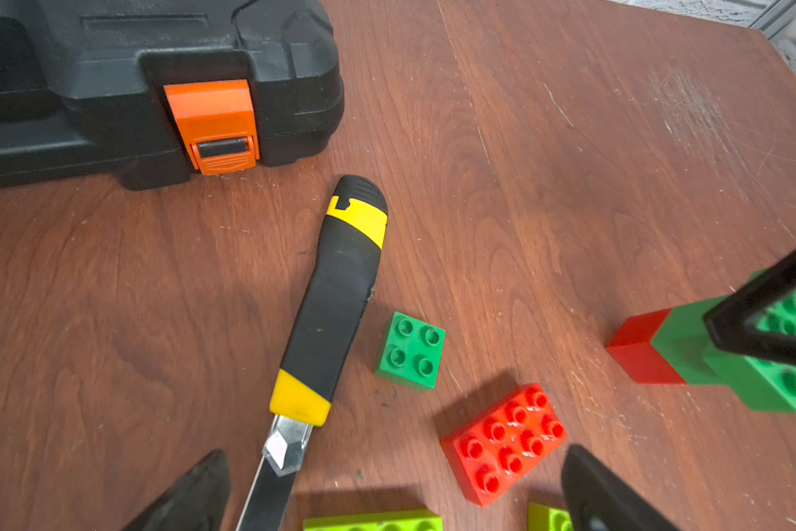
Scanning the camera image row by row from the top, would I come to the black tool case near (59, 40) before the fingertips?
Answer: yes
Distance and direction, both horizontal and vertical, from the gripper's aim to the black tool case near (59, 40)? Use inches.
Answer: 5.3 to the left, 4.0 up
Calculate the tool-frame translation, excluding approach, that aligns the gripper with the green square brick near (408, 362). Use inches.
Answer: 0.2 to the right, 1.5 down
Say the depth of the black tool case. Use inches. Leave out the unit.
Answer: 5.3
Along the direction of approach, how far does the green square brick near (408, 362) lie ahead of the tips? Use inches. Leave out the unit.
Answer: 3.1
